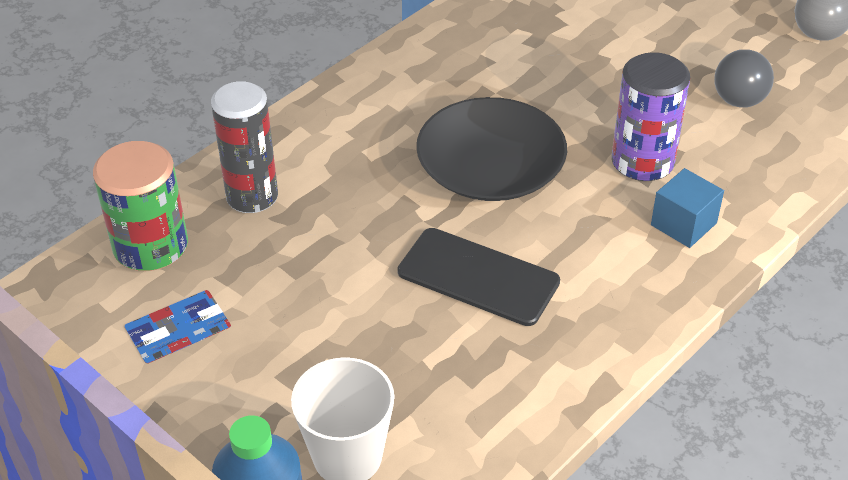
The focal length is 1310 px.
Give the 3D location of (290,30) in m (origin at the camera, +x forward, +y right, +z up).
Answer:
(3.063, -0.311, 0.488)

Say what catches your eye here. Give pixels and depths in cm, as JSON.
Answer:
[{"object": "cup", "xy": [344, 412], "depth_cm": 112.7}]

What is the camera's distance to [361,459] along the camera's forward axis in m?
1.07

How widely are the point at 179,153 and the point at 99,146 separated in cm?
17.4

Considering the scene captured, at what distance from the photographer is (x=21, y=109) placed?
2.87 metres

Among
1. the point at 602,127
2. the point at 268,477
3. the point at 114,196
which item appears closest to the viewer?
the point at 268,477

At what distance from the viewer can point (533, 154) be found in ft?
4.52

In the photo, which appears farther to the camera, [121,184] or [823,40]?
[823,40]

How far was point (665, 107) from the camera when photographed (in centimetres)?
128.2

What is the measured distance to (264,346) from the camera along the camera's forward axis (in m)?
1.21

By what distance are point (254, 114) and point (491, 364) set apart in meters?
0.32

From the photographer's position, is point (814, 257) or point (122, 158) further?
point (814, 257)

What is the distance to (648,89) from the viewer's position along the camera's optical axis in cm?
127.2

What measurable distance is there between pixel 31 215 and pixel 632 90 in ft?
5.54

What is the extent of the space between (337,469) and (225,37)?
6.923 ft

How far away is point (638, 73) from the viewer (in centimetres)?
128.7

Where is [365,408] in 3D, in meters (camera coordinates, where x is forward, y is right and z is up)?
(1.118, -0.050, -0.143)

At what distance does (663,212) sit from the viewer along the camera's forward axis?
1.29m
